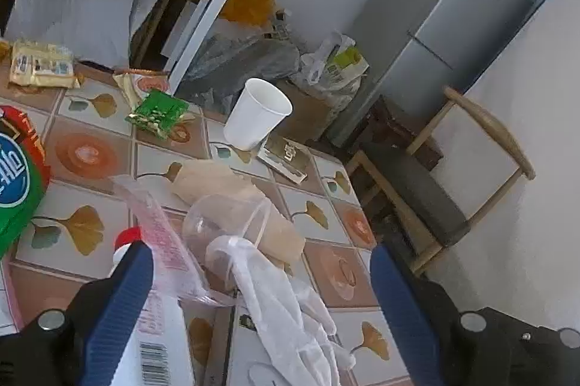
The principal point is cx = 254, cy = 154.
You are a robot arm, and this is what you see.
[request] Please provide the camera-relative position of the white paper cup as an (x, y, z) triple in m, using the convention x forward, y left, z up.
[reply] (0.472, -0.006, 0.065)
